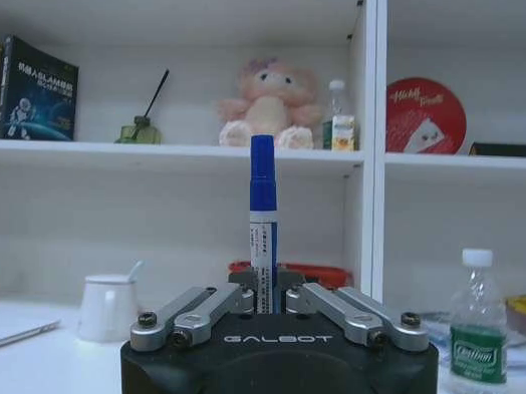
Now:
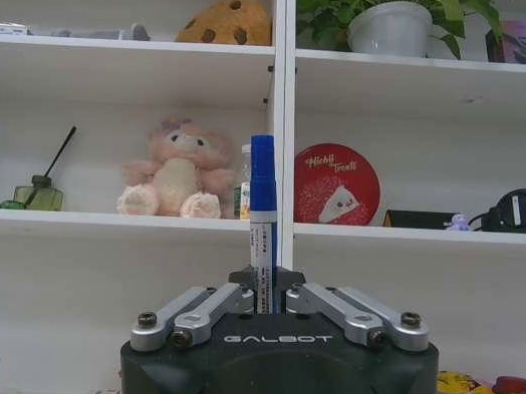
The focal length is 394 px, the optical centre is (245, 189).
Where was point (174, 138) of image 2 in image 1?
[263, 77]
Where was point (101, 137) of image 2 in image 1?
[192, 79]
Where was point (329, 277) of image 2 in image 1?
[411, 208]
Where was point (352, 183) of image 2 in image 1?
[438, 117]
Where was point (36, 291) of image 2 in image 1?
[145, 218]
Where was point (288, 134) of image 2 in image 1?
[380, 69]
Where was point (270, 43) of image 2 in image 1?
out of view
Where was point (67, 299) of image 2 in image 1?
[171, 225]
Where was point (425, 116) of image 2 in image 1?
[518, 45]
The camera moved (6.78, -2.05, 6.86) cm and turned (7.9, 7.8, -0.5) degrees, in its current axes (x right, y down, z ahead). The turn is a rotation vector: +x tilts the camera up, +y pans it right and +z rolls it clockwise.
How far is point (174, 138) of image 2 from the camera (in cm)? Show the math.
In image 1: (263, 77)
Lens distortion: small
With the camera's turn undone = (263, 77) rotated by (-7.9, -7.8, 0.5) degrees = (210, 134)
Shift in x = 210 − 174 = 36 px
Pixels from centre = 210 − 245 = -35 px
Depth = (focal length × move right − pixels from centre × move ahead) ÷ shift = (394 × 6.78 − (-35) × 6.86) ÷ 36 = (2671.32 − (-240.1)) ÷ 36 = 2911.42 ÷ 36 = 80.9 cm
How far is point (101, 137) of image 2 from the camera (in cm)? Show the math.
In image 1: (192, 79)
Lens distortion: small
With the camera's turn undone = (192, 79) rotated by (-7.9, -7.8, 0.5) degrees = (139, 133)
Shift in x = 139 − 101 = 38 px
Pixels from centre = 139 − 245 = -106 px
Depth = (focal length × move right − pixels from centre × move ahead) ÷ shift = (394 × 6.78 − (-106) × 6.86) ÷ 38 = (2671.32 − (-727.16)) ÷ 38 = 3398.48 ÷ 38 = 89.4 cm
